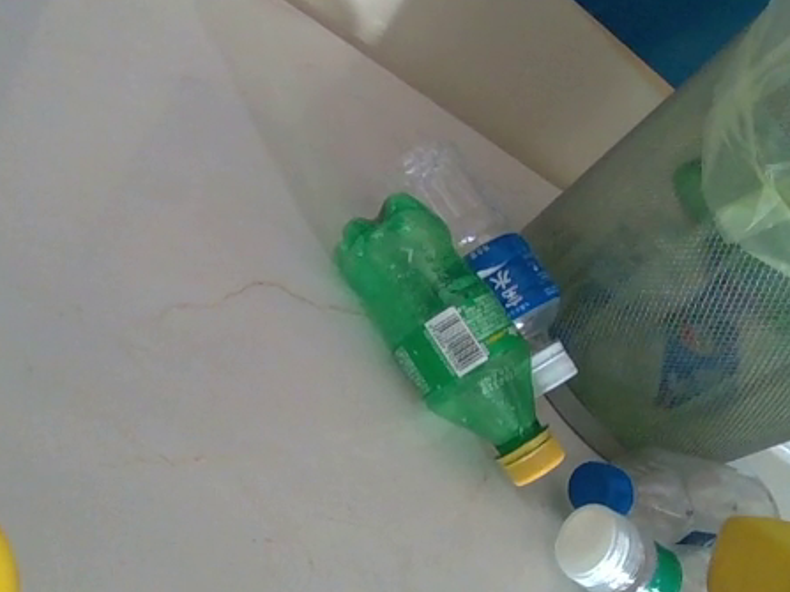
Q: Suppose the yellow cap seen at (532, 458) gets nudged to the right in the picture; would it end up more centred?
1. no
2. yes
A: 1
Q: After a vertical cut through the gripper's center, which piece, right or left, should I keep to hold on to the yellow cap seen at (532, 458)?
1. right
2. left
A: 1
